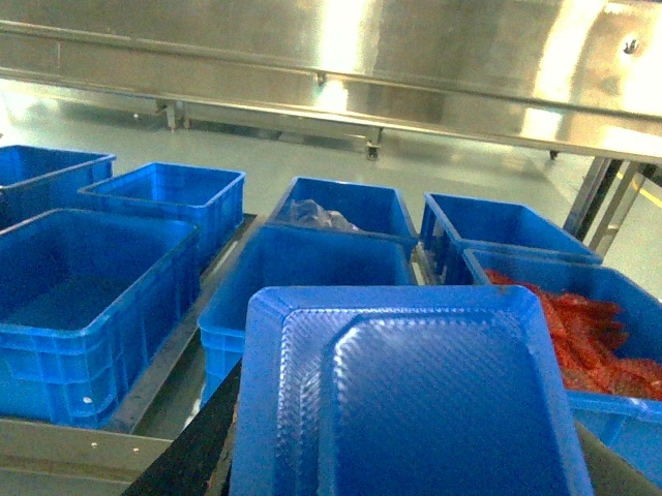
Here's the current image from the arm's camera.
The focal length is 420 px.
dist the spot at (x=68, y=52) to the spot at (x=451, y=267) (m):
0.862
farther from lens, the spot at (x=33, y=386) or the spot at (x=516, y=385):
spot at (x=33, y=386)
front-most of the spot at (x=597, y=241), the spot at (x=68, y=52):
spot at (x=68, y=52)
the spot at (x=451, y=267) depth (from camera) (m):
1.004
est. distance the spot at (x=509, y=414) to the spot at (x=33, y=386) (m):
0.645
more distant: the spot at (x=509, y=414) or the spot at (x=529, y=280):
spot at (x=529, y=280)
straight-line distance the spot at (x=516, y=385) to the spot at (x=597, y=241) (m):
1.323
